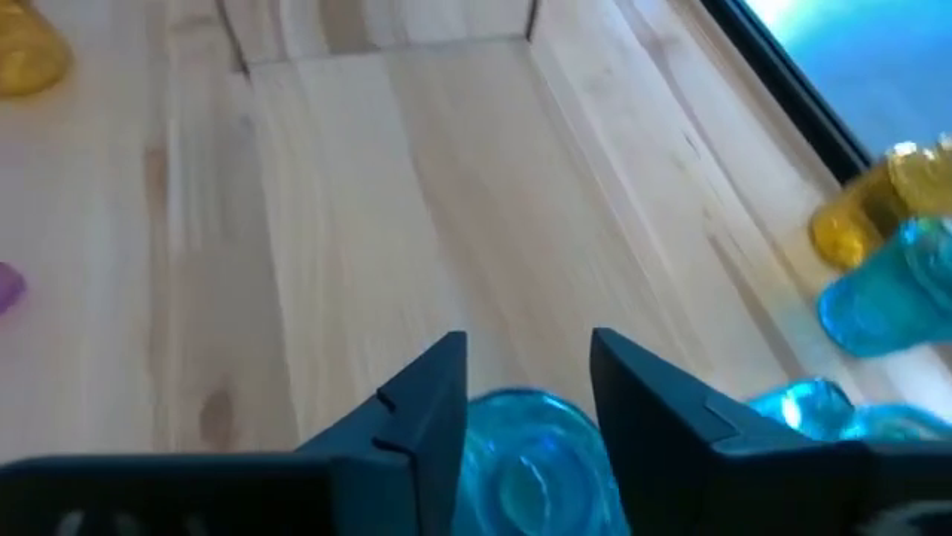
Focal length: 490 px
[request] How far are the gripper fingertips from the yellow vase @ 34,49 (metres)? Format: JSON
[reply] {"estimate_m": 0.427}
